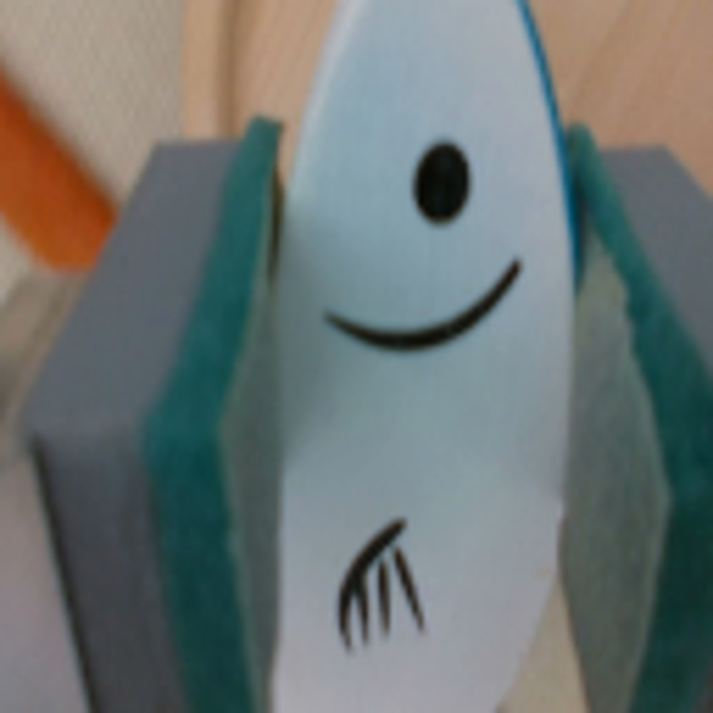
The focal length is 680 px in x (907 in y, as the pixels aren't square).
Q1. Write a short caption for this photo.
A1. Smiling cartoon face held in a gripper

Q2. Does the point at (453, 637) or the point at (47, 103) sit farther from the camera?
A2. point at (47, 103)

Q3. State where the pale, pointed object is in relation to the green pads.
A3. The pale, pointed object is between the two green pads.

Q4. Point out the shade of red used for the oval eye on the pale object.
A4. The eye is black, not red.

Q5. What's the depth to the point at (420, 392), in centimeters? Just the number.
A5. 7.5

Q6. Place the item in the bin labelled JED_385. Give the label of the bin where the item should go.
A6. The item should go in the bin labelled JED_385.

